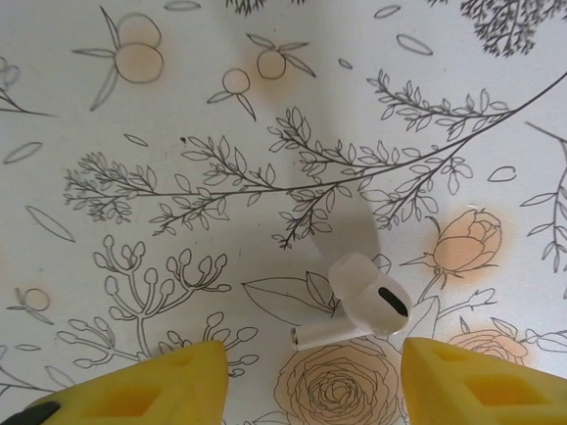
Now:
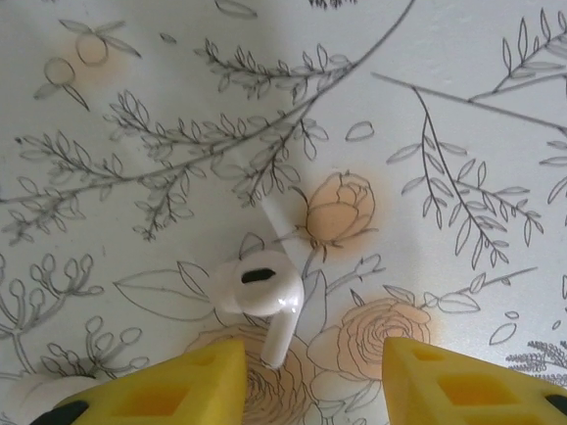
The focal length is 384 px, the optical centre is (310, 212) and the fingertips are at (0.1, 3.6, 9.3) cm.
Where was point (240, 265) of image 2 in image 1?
[364, 282]
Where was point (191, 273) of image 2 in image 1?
[317, 284]
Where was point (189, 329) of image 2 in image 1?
[303, 335]
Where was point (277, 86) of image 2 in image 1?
[437, 122]
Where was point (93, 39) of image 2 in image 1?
[275, 55]
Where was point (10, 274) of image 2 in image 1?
[147, 262]
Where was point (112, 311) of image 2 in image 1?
[234, 309]
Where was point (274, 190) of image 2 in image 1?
[412, 217]
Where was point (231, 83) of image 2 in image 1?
[395, 114]
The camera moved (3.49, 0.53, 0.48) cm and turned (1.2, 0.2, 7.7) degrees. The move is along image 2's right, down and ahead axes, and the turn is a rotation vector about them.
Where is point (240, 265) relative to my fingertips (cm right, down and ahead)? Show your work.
Match in image 1: (364, 282)
Lens distortion: small
With the camera's turn undone = (364, 282) rotated by (-1.2, -0.2, -7.7) degrees = (372, 282)
Disparity in x = 372 − 240 = 132 px
Pixels from centre = 372 − 310 = 62 px
Depth = (focal length × move right − pixels from centre × move ahead) ÷ disparity = (384 × 3.49 − 62 × 0.48) ÷ 132 = (1340.16 − 29.76) ÷ 132 = 1310.4 ÷ 132 = 9.9 cm
Right of the camera = (x − centre x) × depth ÷ focal length = (240 − 310) × 9.9 ÷ 384 = -1.8 cm
Down from the camera = (y − centre y) × depth ÷ focal length = (265 − 212) × 9.9 ÷ 384 = 1.4 cm
Offset = (right, down, depth) − fingertips = (-1.8, 1.4, 9.9) − (0.1, 3.6, 9.3) = (-1.9, -2.2, 0.6) cm
Between the fingers? maybe
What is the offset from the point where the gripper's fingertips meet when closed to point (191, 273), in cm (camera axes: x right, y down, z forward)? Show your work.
Match in image 1: (317, 284)
Lens distortion: small
With the camera's turn undone = (317, 284) rotated by (-1.2, -0.2, -7.7) degrees = (326, 291)
Disparity in x = 326 − 191 = 135 px
Pixels from centre = 326 − 310 = 16 px
Depth = (focal length × move right − pixels from centre × move ahead) ÷ disparity = (384 × 3.49 − 16 × 0.48) ÷ 135 = (1340.16 − 7.68) ÷ 135 = 1332.48 ÷ 135 = 9.9 cm
Right of the camera = (x − centre x) × depth ÷ focal length = (191 − 310) × 9.9 ÷ 384 = -3.1 cm
Down from the camera = (y − centre y) × depth ÷ focal length = (273 − 212) × 9.9 ÷ 384 = 1.6 cm
Offset = (right, down, depth) − fingertips = (-3.1, 1.6, 9.9) − (0.1, 3.6, 9.3) = (-3.2, -2.0, 0.6) cm
Between the fingers? maybe
